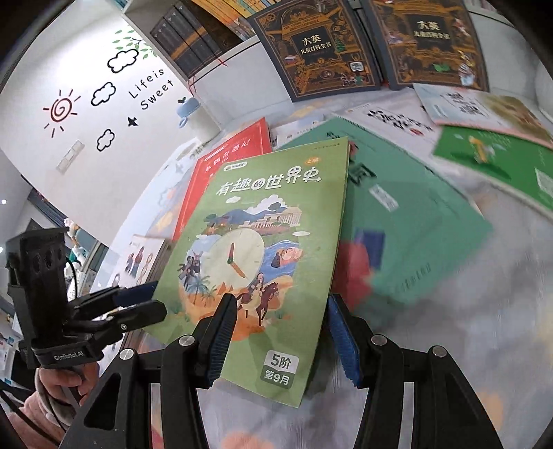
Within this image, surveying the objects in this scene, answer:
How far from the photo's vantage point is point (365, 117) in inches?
8.81

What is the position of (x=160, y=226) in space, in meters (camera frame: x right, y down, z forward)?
(-0.221, -0.033, 0.356)

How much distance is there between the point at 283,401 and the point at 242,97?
0.602 m

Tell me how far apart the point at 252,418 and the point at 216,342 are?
0.292ft

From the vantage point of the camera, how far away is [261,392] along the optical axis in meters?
0.107

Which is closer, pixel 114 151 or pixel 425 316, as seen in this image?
pixel 425 316

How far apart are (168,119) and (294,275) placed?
1889 millimetres

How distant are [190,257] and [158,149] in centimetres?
165.3

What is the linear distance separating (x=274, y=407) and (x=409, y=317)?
0.105 m

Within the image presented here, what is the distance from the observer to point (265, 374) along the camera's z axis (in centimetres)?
11.3

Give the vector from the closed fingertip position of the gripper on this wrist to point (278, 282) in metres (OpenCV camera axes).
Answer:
(-0.001, -0.011, 0.011)

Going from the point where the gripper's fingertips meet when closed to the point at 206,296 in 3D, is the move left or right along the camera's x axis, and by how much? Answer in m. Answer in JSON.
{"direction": "left", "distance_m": 0.059}

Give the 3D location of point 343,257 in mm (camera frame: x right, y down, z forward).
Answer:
(44, 9, 140)

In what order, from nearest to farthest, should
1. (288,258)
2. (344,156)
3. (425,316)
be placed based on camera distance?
(425,316) → (288,258) → (344,156)

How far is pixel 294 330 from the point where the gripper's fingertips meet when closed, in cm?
1.9

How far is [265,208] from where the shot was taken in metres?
0.182

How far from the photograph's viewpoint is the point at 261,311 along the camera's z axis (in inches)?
5.36

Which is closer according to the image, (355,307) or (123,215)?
(355,307)

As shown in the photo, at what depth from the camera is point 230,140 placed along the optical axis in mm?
370

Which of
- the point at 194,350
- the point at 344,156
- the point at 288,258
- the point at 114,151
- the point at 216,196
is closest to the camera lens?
the point at 194,350

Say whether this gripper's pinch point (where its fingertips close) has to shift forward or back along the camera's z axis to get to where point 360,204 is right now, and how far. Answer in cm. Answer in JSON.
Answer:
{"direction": "forward", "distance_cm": 2.5}

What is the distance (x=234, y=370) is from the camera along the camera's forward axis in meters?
0.122

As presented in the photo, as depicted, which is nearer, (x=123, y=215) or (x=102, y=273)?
(x=102, y=273)

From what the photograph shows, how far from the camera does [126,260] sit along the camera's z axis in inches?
12.28

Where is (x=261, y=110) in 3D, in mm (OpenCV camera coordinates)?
(-41, -334, 457)

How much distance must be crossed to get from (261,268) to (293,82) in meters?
0.409

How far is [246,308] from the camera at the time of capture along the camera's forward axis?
14.3 cm
